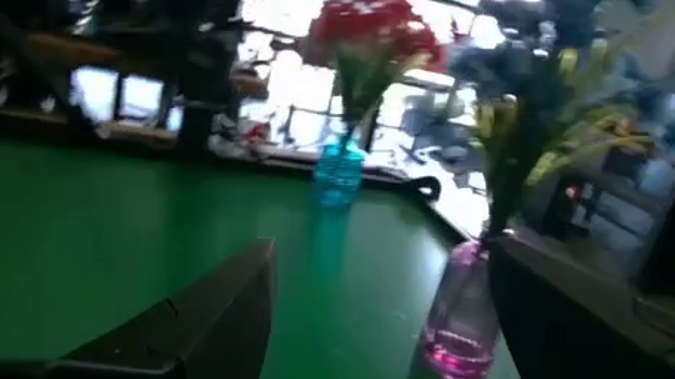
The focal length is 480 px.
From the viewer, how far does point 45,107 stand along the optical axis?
72.8 centimetres

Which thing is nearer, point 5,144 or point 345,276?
point 345,276

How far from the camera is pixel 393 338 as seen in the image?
1.385 feet

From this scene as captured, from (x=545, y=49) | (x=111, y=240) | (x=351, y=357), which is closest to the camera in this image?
(x=545, y=49)

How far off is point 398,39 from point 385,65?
3.9cm

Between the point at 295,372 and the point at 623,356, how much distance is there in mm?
318

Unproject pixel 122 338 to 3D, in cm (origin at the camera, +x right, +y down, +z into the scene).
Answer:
(-2.8, 2.0, 6.4)

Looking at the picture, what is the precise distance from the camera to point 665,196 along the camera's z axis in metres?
2.86

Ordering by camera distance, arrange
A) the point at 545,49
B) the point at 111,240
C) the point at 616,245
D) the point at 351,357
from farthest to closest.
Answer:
the point at 616,245 → the point at 111,240 → the point at 351,357 → the point at 545,49

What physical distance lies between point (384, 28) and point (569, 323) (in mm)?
598

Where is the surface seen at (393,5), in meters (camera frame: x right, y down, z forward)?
(0.074, -0.246, 0.633)

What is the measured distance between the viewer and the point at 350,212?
697mm

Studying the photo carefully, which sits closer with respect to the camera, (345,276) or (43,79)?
(345,276)

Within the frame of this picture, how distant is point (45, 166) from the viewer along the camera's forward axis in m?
0.60

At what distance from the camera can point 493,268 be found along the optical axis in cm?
10.4

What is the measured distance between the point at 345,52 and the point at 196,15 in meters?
0.20

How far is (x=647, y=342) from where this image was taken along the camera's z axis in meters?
0.06

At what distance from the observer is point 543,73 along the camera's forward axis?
31.9 cm

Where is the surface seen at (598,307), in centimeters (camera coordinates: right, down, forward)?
(3.9, 1.8, 7.1)

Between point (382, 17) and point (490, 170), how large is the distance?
0.35 metres

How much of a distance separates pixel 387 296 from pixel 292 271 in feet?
0.33

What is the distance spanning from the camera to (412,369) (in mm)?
388

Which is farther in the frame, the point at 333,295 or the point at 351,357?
the point at 333,295
